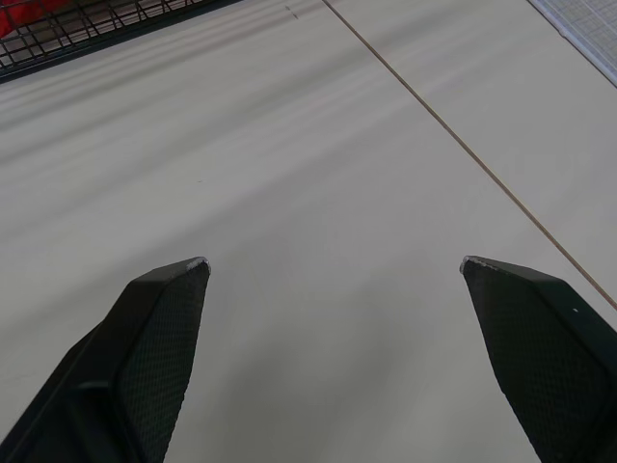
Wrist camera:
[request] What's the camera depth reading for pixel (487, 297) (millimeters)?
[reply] 90 mm
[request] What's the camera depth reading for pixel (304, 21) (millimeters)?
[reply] 320 mm
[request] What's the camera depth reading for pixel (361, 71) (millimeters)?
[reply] 290 mm
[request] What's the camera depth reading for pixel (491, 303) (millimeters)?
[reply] 89 mm
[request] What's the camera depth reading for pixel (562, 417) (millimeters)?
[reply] 65 mm
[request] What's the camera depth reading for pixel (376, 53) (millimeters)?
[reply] 302 mm
